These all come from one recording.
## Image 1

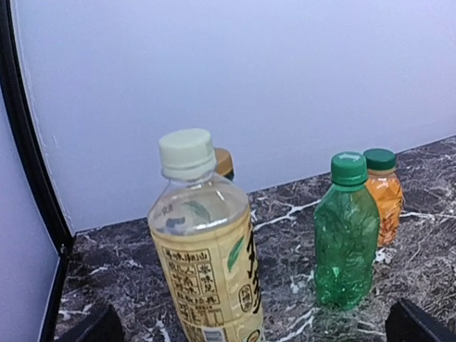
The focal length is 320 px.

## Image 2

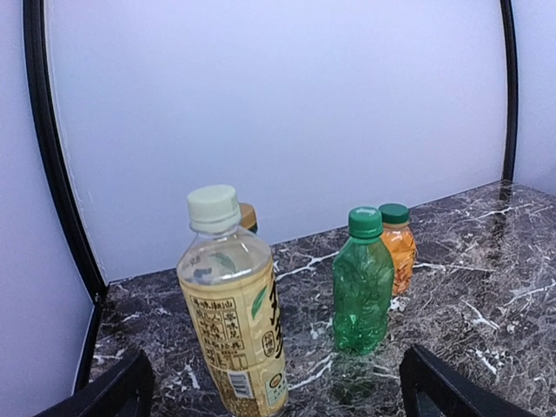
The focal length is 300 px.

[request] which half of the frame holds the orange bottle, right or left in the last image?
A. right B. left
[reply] A
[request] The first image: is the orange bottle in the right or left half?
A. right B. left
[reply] A
